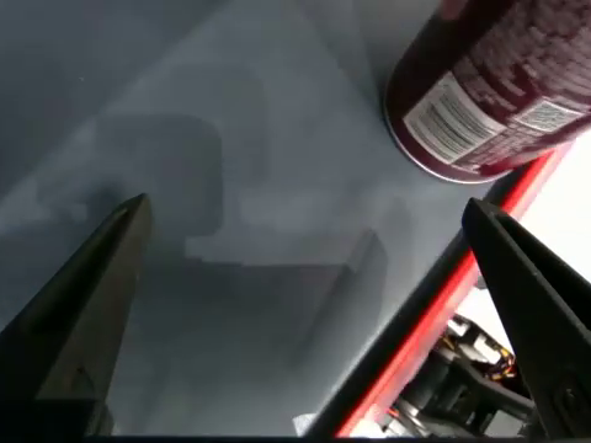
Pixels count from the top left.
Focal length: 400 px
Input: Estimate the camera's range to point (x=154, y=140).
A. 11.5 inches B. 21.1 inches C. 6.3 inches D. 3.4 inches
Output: C
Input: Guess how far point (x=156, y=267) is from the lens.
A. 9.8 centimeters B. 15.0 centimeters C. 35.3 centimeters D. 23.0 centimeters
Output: B
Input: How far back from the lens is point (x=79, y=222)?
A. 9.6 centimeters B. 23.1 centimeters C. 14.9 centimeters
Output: C
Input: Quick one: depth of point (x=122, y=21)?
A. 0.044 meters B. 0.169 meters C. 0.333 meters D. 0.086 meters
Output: B
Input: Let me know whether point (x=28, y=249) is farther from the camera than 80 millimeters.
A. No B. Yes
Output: B
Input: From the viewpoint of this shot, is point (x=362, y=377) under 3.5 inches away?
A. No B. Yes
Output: A
